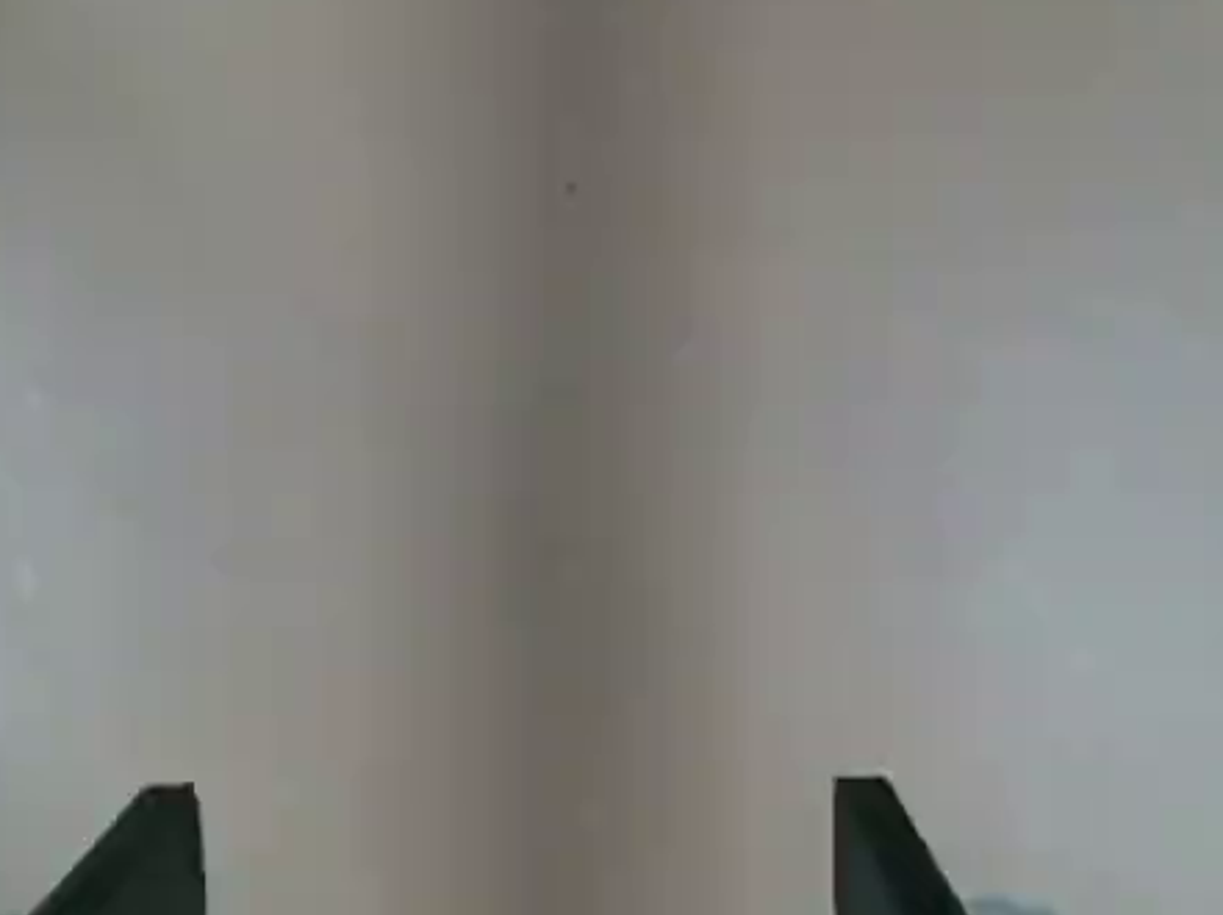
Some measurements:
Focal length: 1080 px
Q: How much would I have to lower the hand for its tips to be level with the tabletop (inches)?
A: 17.5 inches.
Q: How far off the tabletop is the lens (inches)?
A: 23.3 inches.
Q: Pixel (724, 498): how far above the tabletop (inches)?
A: 0.0 inches.
